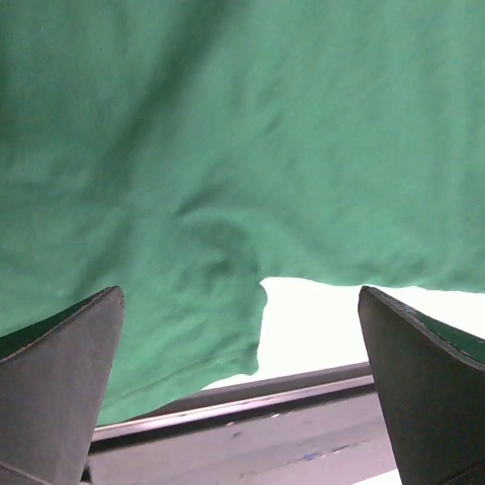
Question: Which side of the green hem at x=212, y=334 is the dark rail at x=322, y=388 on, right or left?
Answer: right

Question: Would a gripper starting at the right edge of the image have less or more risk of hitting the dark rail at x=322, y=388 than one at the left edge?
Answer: more

